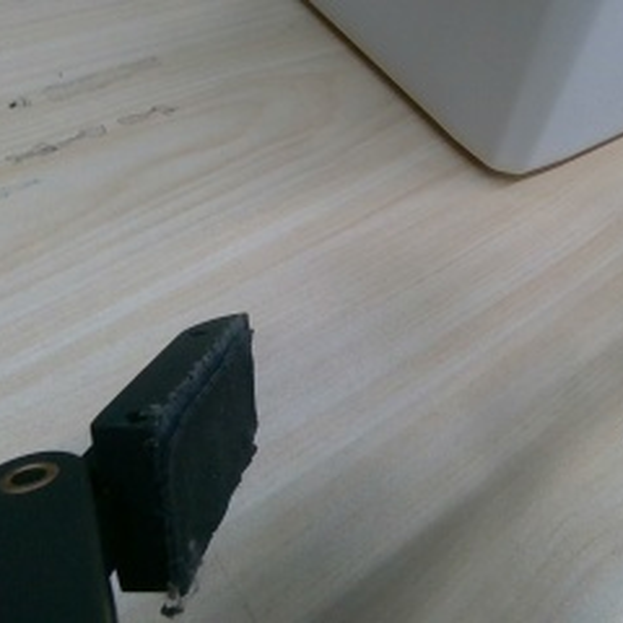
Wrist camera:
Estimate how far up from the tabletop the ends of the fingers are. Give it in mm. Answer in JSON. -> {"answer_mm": 33}
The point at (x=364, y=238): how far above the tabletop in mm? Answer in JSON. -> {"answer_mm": 0}
